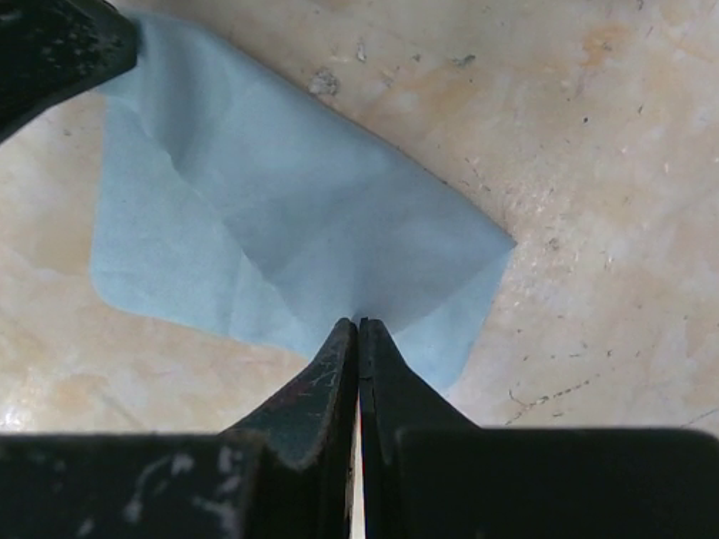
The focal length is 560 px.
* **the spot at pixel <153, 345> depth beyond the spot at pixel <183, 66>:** 0.040 metres
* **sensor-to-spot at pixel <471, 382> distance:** 0.195 metres
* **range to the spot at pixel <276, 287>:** 0.187 metres
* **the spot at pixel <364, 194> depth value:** 0.173 metres
